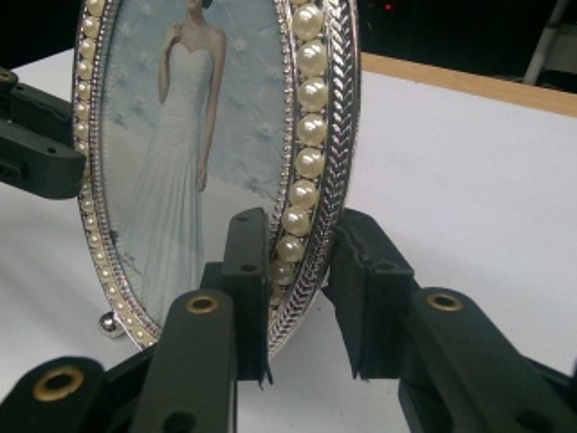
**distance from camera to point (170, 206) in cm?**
13.4 centimeters

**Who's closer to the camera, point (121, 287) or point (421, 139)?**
point (121, 287)

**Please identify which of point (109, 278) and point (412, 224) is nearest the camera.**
point (109, 278)

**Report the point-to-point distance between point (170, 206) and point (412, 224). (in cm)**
15.2 centimeters

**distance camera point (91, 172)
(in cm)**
15.9 centimeters

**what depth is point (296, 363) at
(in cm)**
17.0 centimeters

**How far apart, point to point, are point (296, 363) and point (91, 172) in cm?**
11.9 centimeters

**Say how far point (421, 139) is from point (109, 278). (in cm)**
24.2 centimeters

